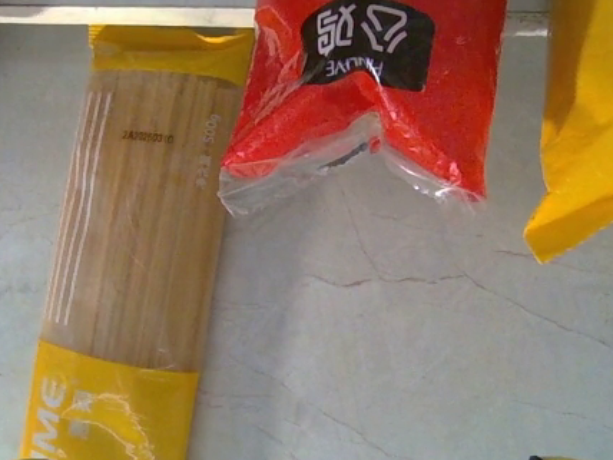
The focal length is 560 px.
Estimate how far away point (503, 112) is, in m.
0.233
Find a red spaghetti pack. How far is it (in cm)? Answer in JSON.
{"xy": [377, 53], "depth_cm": 13.7}
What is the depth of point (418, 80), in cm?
14.1
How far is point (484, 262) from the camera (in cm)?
23.4
